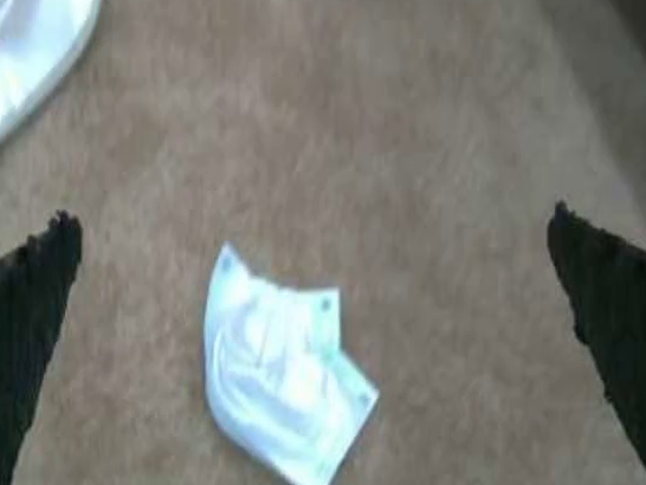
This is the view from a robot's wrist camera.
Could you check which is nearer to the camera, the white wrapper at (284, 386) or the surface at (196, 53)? The nearer one is the white wrapper at (284, 386).
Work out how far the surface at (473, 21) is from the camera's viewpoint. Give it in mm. The surface at (473, 21) sits about 643 millimeters away.
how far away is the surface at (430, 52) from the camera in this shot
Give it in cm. The depth is 59.0 centimeters.
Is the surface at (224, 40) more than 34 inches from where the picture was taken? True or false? False
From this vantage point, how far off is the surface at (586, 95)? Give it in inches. About 25.4 inches from the camera.
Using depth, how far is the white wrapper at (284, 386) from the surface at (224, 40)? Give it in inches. ~10.2 inches
